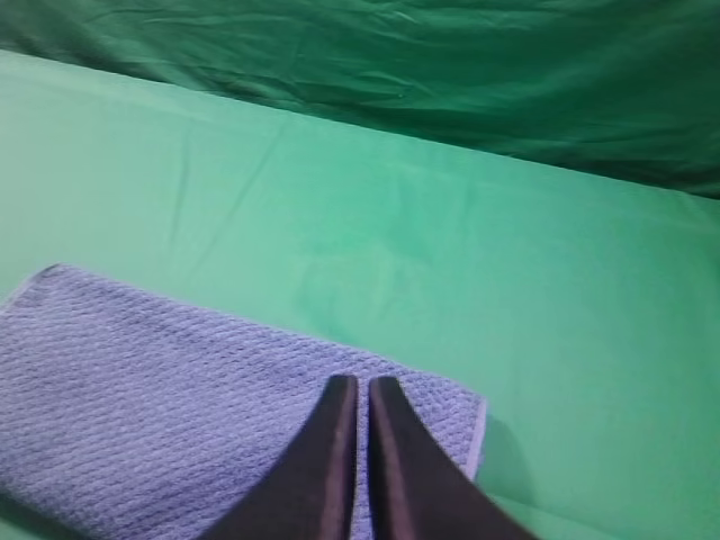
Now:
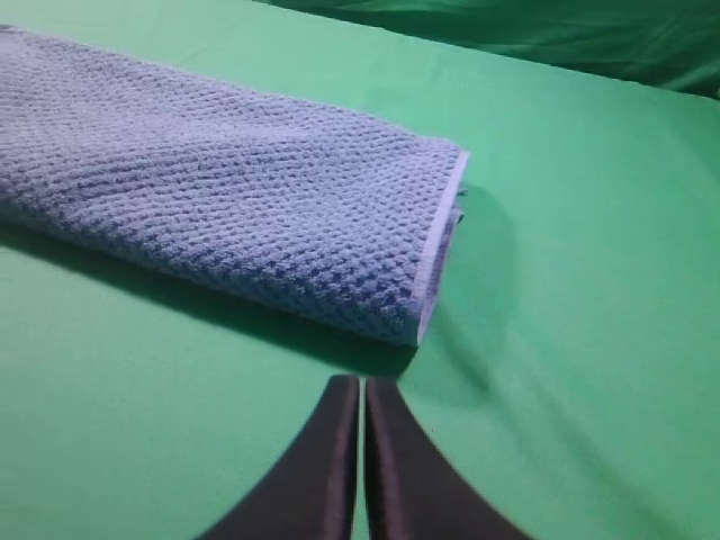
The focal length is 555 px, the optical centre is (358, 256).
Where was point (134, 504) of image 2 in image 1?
out of view
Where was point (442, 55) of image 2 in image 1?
[473, 178]
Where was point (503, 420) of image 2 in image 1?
out of view
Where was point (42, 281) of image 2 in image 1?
out of view
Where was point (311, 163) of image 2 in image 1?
hidden
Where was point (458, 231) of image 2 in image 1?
hidden
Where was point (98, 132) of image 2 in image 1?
[144, 431]
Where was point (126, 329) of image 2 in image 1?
out of view
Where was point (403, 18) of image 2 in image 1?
[432, 114]
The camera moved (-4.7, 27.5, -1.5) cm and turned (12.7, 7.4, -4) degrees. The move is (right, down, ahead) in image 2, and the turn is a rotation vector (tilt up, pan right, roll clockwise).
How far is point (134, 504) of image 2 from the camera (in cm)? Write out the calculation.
Match in image 1: out of view, so can't triangulate
Depth by eye ≈ 21.7 cm
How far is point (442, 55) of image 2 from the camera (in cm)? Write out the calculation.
Match in image 1: (473, 178)
Lens distortion: small
Without the rotation = (473, 178) rotated by (-12.7, -7.4, 4) degrees = (400, 308)
Disparity in y = 308 - 55 = 253 px
Pixels from centre = 308 - 256 = 52 px
Depth = (focal length · move down - pixels from centre · move ahead) / disparity = (555 · 27.5 - 52 · (-1.5)) / 253 = (15262.5 - (-78)) / 253 = 15340.5 / 253 = 60.6 cm
